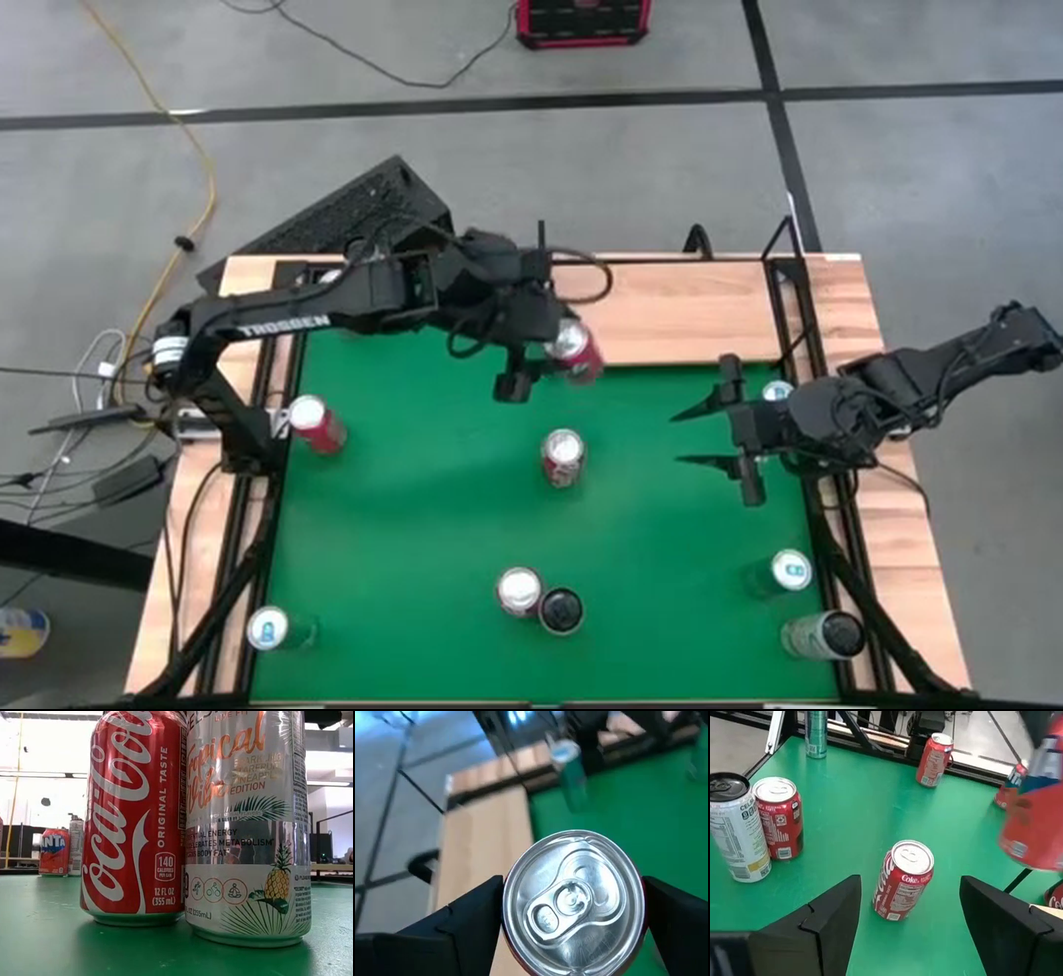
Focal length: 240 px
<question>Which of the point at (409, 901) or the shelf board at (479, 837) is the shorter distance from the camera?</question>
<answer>the shelf board at (479, 837)</answer>
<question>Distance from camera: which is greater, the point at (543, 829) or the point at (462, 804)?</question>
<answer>the point at (462, 804)</answer>
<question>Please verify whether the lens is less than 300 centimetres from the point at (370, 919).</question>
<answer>yes</answer>
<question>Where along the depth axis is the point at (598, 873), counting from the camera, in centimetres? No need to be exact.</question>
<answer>9 centimetres</answer>
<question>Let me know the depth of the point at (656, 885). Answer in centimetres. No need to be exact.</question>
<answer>9 centimetres</answer>
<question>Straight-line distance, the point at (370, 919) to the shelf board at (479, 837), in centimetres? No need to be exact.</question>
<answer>148 centimetres</answer>
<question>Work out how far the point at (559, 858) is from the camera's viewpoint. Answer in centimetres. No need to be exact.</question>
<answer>10 centimetres</answer>
